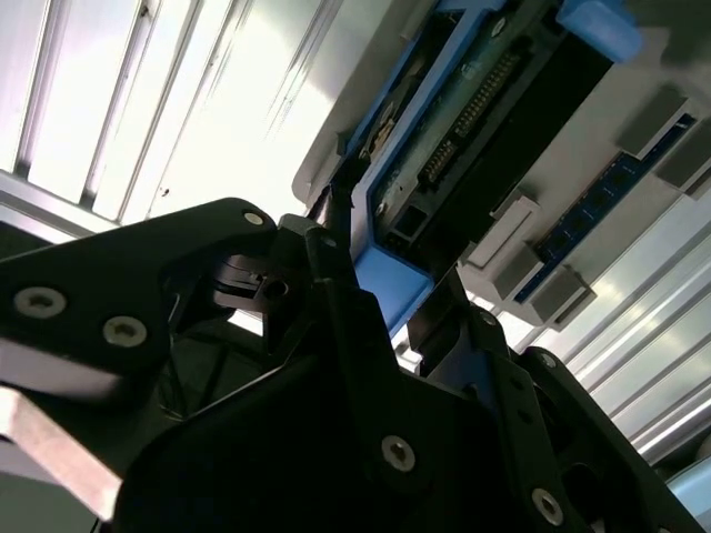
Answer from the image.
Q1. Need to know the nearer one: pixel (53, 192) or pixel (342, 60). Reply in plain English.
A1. The closer one is pixel (342, 60).

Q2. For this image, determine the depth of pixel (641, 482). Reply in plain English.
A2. Estimated at 8.4 centimeters.

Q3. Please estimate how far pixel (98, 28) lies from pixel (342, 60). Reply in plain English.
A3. Close to 13.0 centimeters.

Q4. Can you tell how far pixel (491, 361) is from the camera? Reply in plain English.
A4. The camera is 9.6 centimeters from pixel (491, 361).

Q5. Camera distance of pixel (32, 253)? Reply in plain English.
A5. Around 7.0 centimeters.

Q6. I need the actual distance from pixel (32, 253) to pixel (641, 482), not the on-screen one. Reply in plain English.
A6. Estimated: 11.6 centimeters.

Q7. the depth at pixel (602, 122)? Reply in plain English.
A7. Maybe 24.8 centimeters.

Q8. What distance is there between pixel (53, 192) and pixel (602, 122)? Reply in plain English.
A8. Somewhere around 33.3 centimeters.

